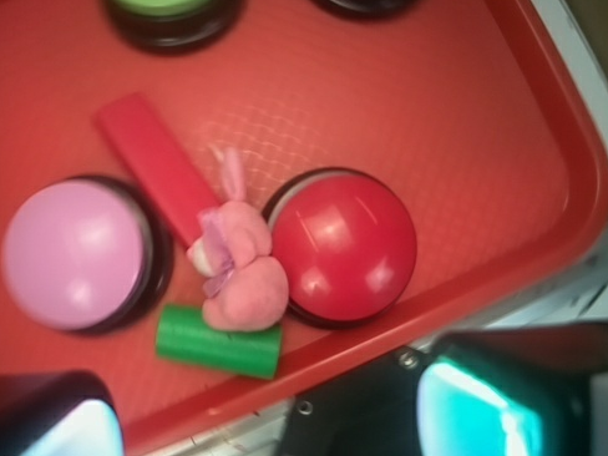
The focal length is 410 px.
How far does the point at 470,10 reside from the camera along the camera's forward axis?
262 millimetres

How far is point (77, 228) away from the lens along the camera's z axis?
0.189 metres

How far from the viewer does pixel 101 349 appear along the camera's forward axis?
0.713ft

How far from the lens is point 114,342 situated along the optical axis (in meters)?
0.218

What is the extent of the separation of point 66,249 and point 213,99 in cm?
11.8

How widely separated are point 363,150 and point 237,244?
0.354ft

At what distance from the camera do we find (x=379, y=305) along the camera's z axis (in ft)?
0.655

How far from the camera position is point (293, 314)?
223mm

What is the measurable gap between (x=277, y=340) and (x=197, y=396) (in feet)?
0.200

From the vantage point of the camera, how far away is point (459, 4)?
262 mm

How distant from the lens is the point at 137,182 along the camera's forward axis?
211 millimetres

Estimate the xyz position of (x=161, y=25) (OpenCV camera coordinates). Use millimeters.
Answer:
(-79, -113, 225)

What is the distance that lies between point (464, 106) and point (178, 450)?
258mm

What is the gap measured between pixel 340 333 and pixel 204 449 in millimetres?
98

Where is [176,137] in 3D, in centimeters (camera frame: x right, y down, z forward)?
(-7.3, -5.3, 23.5)

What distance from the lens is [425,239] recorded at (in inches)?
9.53

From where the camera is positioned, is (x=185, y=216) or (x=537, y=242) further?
(x=537, y=242)

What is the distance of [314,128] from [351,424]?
6.39 inches

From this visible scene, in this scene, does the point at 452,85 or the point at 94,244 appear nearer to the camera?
the point at 94,244

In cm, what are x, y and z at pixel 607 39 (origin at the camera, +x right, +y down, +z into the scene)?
(19.4, -12.1, 25.9)
